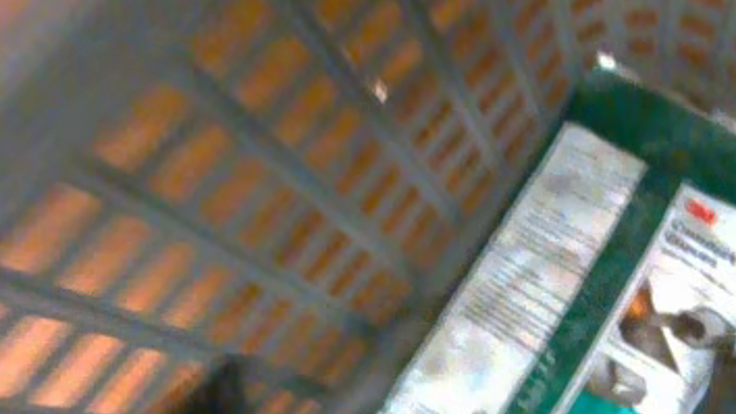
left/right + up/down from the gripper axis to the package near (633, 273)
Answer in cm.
Right 8.3 centimeters, then down 12.6 centimeters.
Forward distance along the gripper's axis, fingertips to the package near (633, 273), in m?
About 0.199 meters.
